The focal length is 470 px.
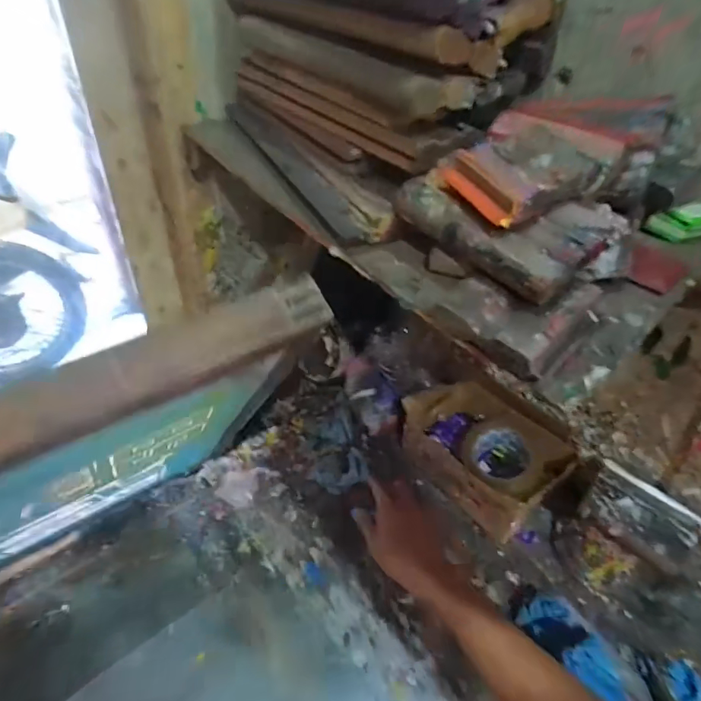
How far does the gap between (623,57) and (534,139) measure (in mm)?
206

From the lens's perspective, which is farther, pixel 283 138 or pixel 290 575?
pixel 290 575

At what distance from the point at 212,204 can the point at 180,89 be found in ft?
0.492

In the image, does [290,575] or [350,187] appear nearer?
[350,187]

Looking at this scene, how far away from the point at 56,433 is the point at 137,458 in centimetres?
17.1

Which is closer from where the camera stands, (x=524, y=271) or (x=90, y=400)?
(x=90, y=400)

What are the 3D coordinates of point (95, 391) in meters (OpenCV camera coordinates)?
(-0.128, 0.021, 0.234)

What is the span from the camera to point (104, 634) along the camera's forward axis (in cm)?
54.6

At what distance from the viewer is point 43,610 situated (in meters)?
0.563

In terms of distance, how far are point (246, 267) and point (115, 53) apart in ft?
1.064

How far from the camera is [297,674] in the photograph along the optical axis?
0.515 m

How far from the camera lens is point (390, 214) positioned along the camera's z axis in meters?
0.407

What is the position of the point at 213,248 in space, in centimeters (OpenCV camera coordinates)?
(-20.8, -15.5, 70.6)

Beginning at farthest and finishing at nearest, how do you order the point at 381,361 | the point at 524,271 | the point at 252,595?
the point at 381,361, the point at 252,595, the point at 524,271

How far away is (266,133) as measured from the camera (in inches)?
21.02

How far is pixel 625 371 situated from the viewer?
58.6cm

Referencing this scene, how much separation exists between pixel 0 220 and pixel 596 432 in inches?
32.84

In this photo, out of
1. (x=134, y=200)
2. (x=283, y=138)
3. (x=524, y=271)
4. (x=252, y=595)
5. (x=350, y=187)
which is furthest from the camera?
(x=134, y=200)

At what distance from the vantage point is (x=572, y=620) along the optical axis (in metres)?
0.560

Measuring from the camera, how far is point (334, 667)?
1.700 ft

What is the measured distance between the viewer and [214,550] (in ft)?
2.050

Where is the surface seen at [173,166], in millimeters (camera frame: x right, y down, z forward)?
(-232, -241, 614)

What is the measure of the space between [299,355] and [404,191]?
0.533 metres
